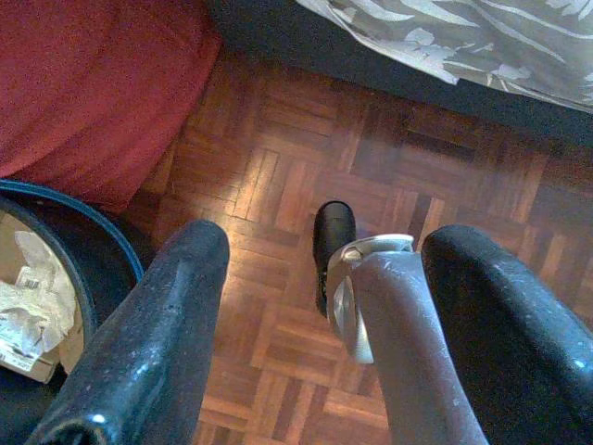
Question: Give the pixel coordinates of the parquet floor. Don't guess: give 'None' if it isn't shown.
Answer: (277,121)

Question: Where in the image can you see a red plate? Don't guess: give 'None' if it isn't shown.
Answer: None

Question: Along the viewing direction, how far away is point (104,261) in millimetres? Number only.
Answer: 389

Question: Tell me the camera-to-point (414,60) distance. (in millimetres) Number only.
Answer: 418

